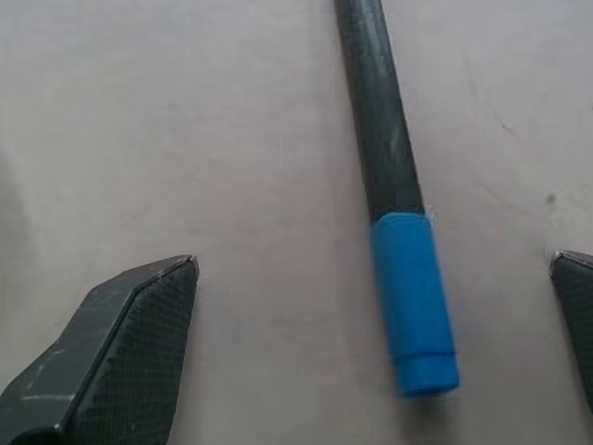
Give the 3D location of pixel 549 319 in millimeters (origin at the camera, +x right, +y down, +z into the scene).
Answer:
(49, 19, 98)

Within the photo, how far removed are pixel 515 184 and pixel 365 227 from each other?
1.40 inches

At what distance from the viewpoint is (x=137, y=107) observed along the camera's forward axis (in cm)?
12.1

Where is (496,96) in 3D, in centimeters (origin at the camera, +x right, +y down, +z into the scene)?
(4.8, -3.0, 12.4)

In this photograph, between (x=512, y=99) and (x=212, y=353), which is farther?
(x=512, y=99)

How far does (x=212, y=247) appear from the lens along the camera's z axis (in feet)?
0.347

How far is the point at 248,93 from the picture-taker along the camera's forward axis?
0.123 metres

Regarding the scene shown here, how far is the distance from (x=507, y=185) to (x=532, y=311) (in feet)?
0.095

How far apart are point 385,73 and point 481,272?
1.84 inches

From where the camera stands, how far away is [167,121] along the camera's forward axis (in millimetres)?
120

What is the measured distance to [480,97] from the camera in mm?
124

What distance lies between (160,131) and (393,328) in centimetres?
6.7

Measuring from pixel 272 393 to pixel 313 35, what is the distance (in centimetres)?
8.6

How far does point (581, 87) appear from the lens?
0.414ft

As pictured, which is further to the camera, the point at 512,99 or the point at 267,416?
the point at 512,99

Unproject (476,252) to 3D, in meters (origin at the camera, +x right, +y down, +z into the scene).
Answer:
(0.037, 0.006, 0.105)

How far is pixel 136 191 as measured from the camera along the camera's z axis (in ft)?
0.365

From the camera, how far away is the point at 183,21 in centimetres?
13.3

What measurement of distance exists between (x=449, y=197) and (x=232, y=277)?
49 mm

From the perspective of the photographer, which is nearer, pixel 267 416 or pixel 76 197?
pixel 267 416

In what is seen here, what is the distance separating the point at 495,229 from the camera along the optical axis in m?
0.108
